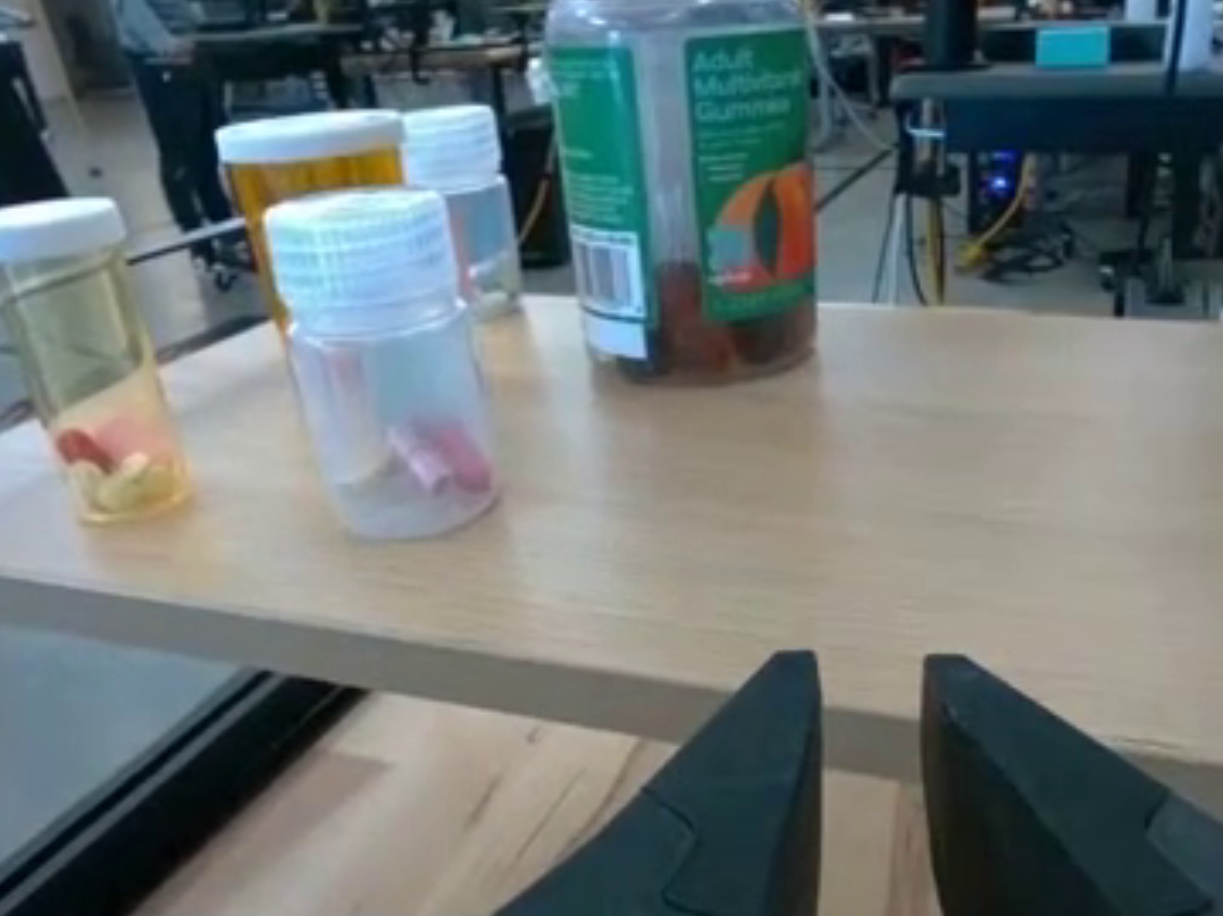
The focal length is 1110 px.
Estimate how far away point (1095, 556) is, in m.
0.19
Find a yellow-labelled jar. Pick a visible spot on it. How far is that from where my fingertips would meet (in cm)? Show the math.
Where the fingertips would meet: at (875, 700), depth ≈ 11.0 cm
Yellow-labelled jar: at (76, 332), depth ≈ 21.3 cm
Ahead = object depth − fingertip depth = 21.3 − 11.0 = 10.3 cm
Right of the fingertips ≈ -14.6 cm
Down from the fingertips ≈ -5.3 cm
Total distance = √(ahead² + right² + down²) = √(10.3² + (-14.6)² + (-5.3)²) = 18.6 cm
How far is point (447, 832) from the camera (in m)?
0.35
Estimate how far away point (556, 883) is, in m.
0.06
